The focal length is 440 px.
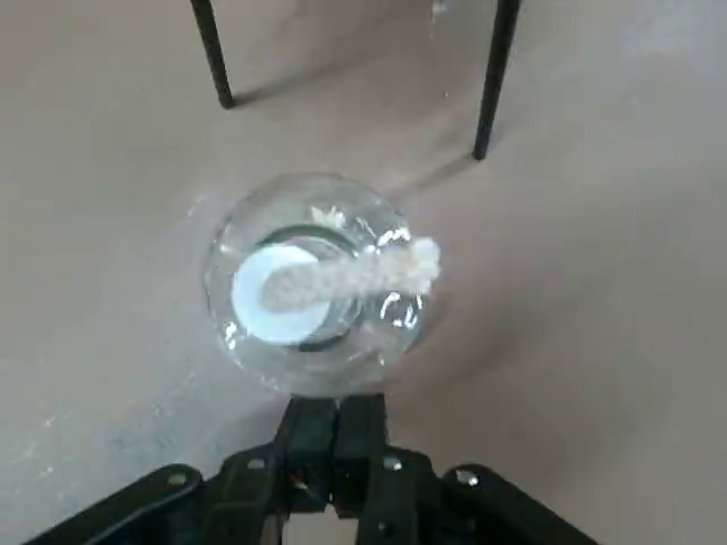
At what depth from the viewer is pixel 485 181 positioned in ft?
0.631

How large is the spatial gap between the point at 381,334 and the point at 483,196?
0.075m

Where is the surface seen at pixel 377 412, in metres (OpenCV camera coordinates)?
(0.003, 0.039, 0.126)

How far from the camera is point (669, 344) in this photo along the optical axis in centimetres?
19.1

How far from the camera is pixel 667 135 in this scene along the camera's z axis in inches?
7.51

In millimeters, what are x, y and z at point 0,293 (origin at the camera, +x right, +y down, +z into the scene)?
(-166, 7, 197)

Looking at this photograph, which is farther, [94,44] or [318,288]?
[94,44]

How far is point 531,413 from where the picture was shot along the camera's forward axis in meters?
0.192

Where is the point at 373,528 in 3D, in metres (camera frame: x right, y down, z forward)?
(0.001, 0.045, 0.078)

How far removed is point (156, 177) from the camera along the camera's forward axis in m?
0.195

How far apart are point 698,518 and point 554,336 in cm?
10.1

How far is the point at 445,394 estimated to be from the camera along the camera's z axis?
19.3 centimetres

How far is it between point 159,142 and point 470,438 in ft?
0.627

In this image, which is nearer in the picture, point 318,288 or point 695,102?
point 318,288

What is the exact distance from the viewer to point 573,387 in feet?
0.629

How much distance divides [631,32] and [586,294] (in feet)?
0.384

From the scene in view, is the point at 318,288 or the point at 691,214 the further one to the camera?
the point at 691,214

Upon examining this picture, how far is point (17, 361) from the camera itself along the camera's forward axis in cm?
19.7

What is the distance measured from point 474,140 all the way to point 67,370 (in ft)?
0.686

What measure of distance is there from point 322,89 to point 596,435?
0.195 m

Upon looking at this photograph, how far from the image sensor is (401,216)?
0.193 metres
